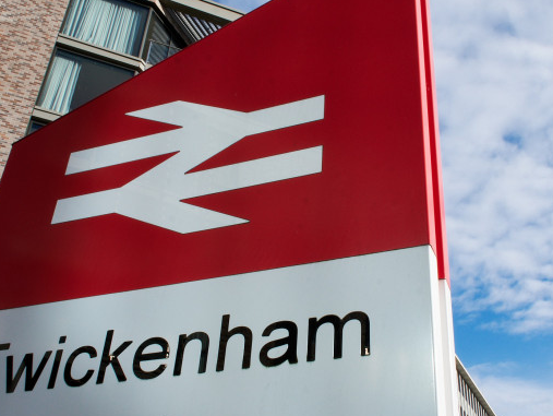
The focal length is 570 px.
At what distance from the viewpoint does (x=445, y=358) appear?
223 cm

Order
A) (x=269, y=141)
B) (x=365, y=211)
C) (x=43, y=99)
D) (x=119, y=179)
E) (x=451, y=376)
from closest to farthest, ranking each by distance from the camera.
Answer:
1. (x=451, y=376)
2. (x=365, y=211)
3. (x=269, y=141)
4. (x=119, y=179)
5. (x=43, y=99)

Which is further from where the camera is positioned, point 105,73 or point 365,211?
point 105,73

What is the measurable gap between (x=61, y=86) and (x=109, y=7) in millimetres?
2768

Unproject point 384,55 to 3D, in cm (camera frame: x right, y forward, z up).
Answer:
(57, 302, 81)

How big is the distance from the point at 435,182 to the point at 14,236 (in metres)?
2.95

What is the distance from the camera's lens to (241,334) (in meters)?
2.66

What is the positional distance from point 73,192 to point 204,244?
4.41 ft

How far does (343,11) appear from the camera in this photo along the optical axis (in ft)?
10.9

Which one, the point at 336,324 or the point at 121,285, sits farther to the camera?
the point at 121,285

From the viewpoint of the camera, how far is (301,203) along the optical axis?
2.80 m

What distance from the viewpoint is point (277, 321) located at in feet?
8.49

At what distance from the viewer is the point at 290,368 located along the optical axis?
7.96 feet

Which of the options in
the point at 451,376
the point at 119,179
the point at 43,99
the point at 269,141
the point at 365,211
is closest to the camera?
the point at 451,376

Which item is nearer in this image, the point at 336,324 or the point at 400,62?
the point at 336,324

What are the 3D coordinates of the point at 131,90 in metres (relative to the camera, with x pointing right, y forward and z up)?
(-1.02, 4.13, 0.83)

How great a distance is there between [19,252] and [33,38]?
33.2ft

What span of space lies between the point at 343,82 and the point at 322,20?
530mm

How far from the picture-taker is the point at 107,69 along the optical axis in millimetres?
13072

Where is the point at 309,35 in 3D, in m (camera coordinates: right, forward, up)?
(0.19, 3.36, 1.01)

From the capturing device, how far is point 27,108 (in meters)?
11.8

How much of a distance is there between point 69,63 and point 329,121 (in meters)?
11.3

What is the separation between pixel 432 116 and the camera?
115 inches
